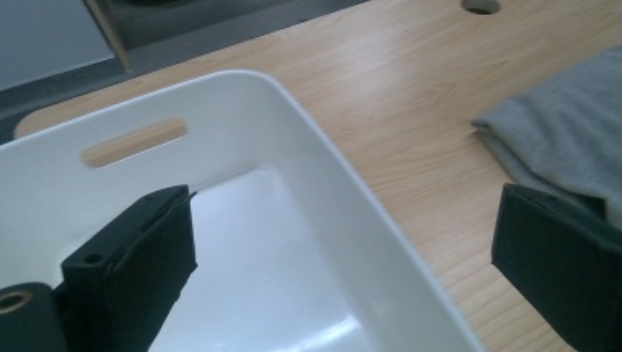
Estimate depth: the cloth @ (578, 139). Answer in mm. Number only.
271
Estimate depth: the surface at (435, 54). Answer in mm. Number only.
395
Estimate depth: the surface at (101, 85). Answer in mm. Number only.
1342
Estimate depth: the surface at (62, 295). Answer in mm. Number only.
60
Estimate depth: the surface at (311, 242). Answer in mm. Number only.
262
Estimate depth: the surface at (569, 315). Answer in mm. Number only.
72
